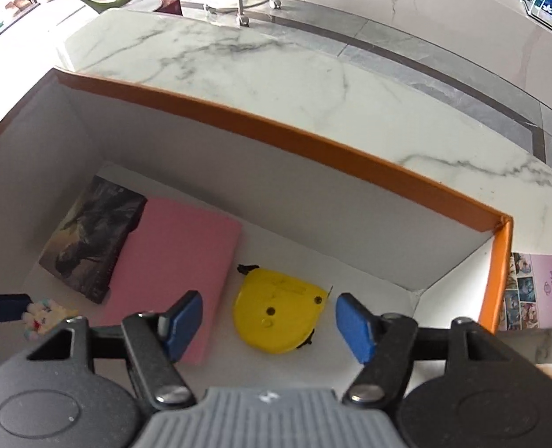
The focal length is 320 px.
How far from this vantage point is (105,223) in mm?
215

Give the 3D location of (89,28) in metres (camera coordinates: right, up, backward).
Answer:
(-0.312, 0.328, -0.416)

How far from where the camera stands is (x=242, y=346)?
200 mm

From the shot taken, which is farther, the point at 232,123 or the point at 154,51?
the point at 154,51

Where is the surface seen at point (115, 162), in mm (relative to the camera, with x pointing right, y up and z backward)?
(-137, 53, -256)

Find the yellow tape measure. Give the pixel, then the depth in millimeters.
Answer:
(275,316), 190 millimeters

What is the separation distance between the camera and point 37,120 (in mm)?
180

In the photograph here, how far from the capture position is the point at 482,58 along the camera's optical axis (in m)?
0.97

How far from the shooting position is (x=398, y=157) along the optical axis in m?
0.27

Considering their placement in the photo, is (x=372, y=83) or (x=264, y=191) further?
(x=372, y=83)

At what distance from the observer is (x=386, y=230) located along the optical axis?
0.17 meters

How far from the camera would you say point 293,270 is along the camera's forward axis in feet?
0.73

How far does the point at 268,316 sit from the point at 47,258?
16.7 centimetres

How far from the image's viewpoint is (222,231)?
8.57 inches

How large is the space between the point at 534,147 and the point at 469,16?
1.726ft

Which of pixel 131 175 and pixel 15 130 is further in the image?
pixel 131 175

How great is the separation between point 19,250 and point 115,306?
107mm

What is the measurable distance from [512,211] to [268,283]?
234 mm
